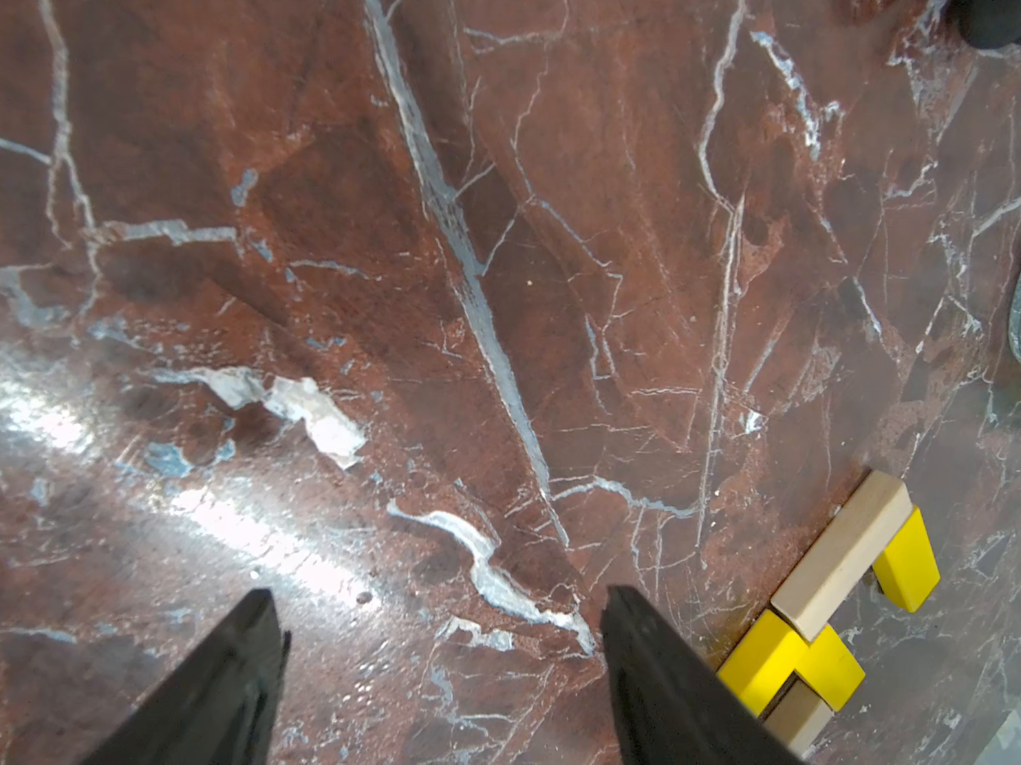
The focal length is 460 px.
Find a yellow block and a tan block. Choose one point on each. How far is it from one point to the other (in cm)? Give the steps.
Yellow block: pixel (758, 666), depth: about 23.8 cm
Tan block: pixel (859, 531), depth: about 24.1 cm
Offset across the image: about 8.4 cm
Depth offset = 24.1 - 23.8 = 0.3 cm
Total distance = sqrt(offset across the image^2 + depth offset^2) = sqrt(8.4^2 + 0.3^2) = 8.4 cm
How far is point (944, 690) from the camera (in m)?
0.420
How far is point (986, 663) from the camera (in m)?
0.447
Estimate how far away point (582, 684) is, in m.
0.204
